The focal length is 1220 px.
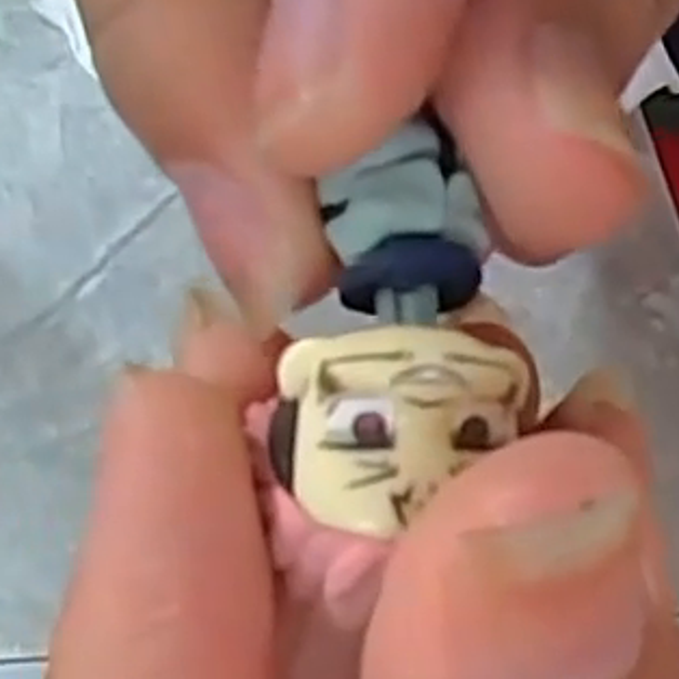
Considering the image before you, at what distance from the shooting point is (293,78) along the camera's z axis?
73mm

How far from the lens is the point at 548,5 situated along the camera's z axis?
0.080 m

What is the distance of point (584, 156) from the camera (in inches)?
2.94

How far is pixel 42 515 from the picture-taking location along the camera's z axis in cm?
14.0

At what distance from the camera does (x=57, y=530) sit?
13.9 cm

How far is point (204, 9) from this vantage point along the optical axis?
0.079m

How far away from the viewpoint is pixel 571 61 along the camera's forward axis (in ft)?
0.247
